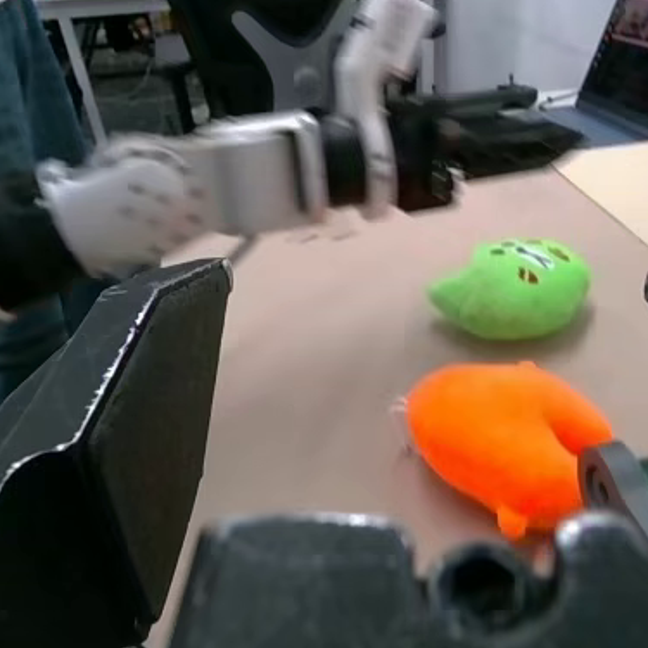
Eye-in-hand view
Would a gripper entering from the right border of the photo reach the toy sooner than one entering from the left border? Yes.
Should a person facing the camera turn right to look at the toy? No.
